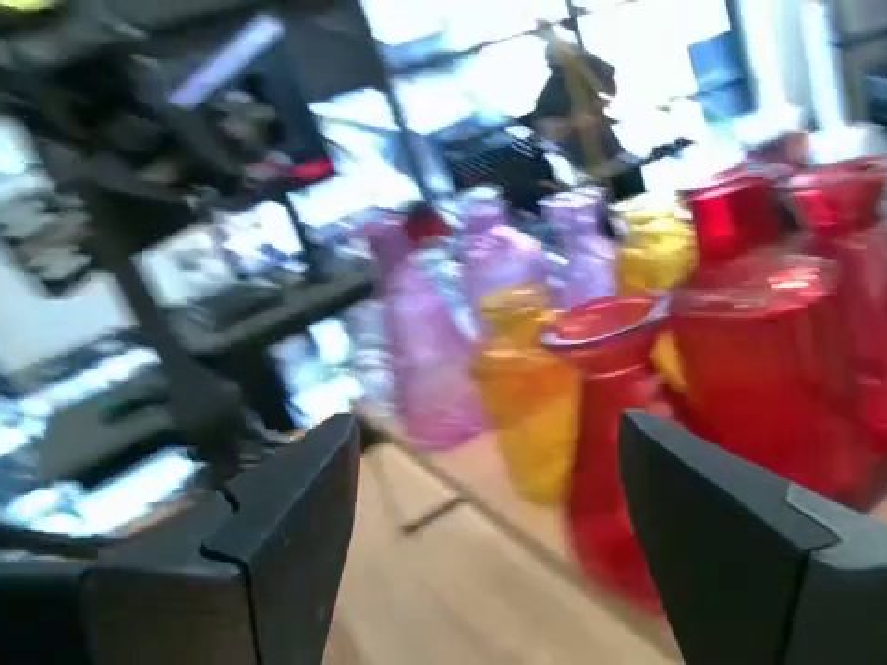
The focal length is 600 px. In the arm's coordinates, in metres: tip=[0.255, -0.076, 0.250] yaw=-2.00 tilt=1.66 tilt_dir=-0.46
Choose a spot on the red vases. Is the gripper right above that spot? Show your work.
Red vases: at (756, 351)
Going straight down, the gripper lands: below the image
Error right in the image ≈ 0.088 m
Error up in the image ≈ 0.094 m
Image right, in the arm's axes = (cos(yaw), sin(yaw)) = (cos(-2.00), sin(-2.00)) = (-0.416, -0.909)
Image up, in the arm's axes = (-sin(yaw), cos(yaw)) = (0.909, -0.416)
Move = error right × image right + error up × image up = 0.088 × (-0.416, -0.909) + 0.094 × (0.909, -0.416) = (0.049, -0.119) m
Target = tip + move = (0.255, -0.076) + (0.049, -0.119) = (0.304, -0.195) m
Distance to move = √(0.049² + (-0.119)²) = 0.129 m
Lined up (within 0.02 m)? 0.129 ≥ 0.02, so no
